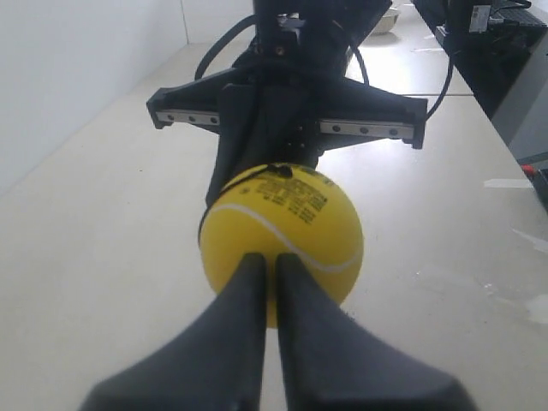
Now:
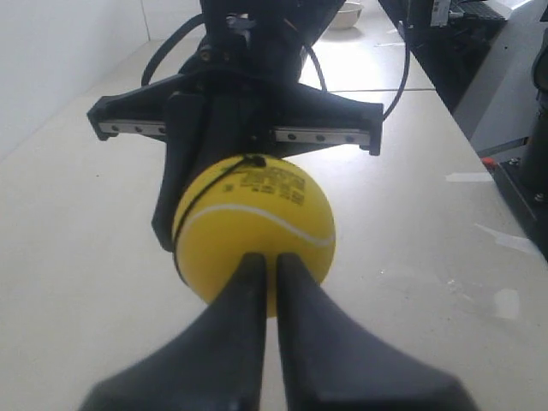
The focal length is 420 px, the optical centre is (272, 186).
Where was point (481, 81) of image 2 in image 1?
[520, 89]
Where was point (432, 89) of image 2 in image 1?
[471, 95]
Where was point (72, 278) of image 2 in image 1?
[117, 265]
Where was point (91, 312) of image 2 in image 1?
[135, 297]
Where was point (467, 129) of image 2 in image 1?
[506, 136]
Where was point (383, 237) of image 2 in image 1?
[418, 239]
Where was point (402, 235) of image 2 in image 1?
[438, 238]
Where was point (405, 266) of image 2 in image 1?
[441, 268]
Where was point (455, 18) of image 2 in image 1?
[495, 24]
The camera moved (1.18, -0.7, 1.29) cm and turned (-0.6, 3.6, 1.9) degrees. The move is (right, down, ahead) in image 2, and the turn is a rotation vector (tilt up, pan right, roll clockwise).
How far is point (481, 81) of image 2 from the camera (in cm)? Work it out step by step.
In image 1: (520, 89)
Lens distortion: small
Corrected for the turn = (520, 89) rotated by (0.6, -3.6, -1.9) degrees = (483, 80)
Parallax in x = 483 - 481 = 2 px, too small to triangulate
Depth ≈ 119.9 cm
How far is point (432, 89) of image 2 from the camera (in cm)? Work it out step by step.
In image 1: (471, 95)
Lens distortion: small
Corrected for the turn = (471, 95) rotated by (0.6, -3.6, -1.9) degrees = (437, 87)
Parallax in x = 437 - 432 = 5 px, too small to triangulate
Depth ≈ 77.9 cm
